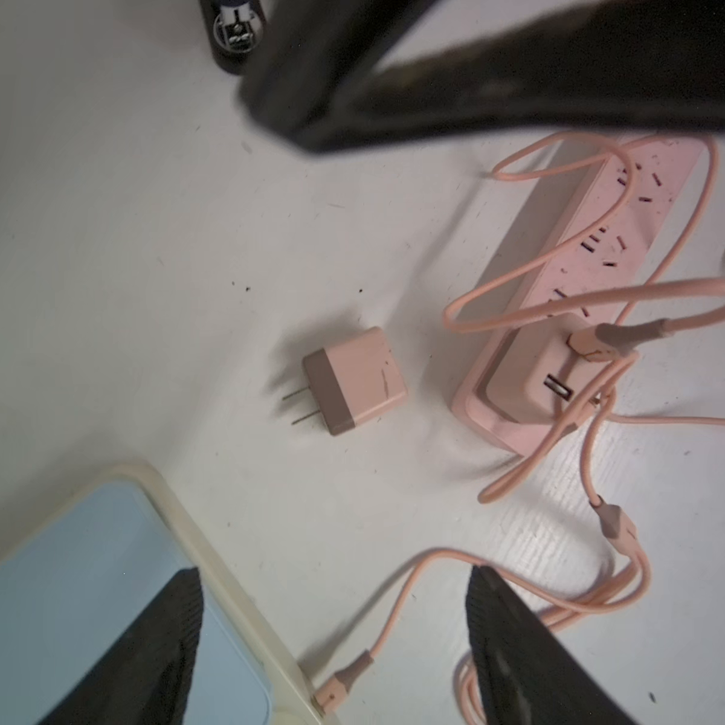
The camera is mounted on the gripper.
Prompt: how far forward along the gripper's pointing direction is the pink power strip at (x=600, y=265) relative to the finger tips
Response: Around 15.2cm.

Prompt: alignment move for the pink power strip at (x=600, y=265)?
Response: Right: 14.0cm, up: 3.1cm.

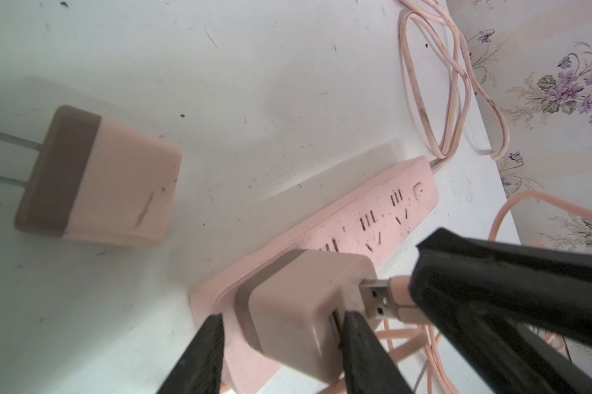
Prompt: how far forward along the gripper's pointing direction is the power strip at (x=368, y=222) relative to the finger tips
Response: Around 9.1cm.

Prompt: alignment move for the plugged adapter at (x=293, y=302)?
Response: Right: 0.3cm, up: 0.8cm.

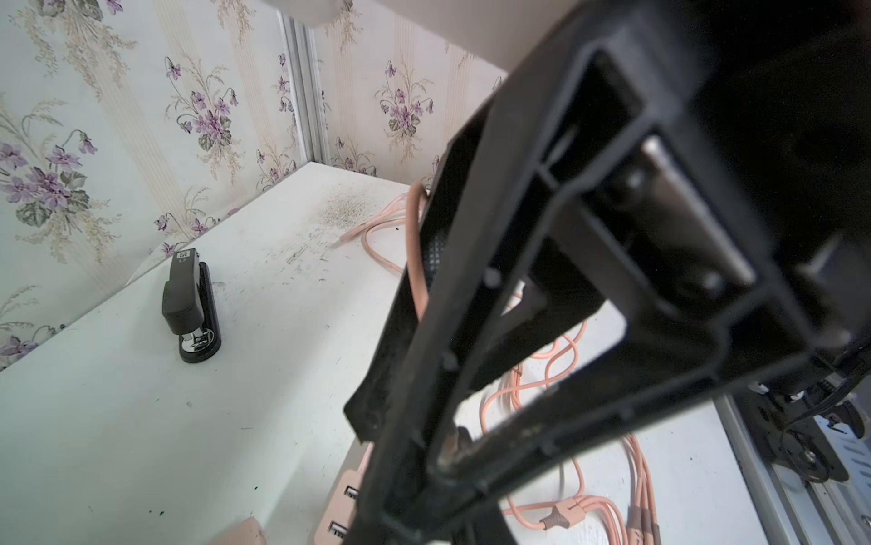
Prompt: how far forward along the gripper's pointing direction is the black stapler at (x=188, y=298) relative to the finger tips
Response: Around 19.7cm.

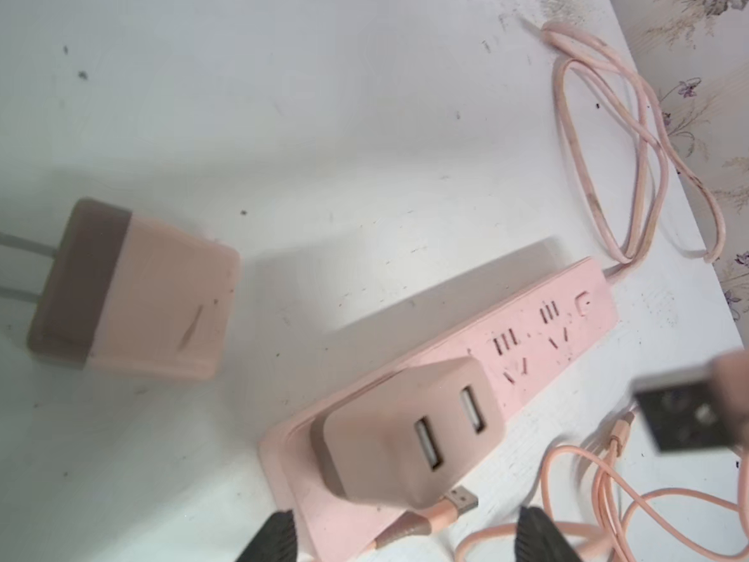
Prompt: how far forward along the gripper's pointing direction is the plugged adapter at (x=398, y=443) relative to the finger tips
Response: Around 1.5cm.

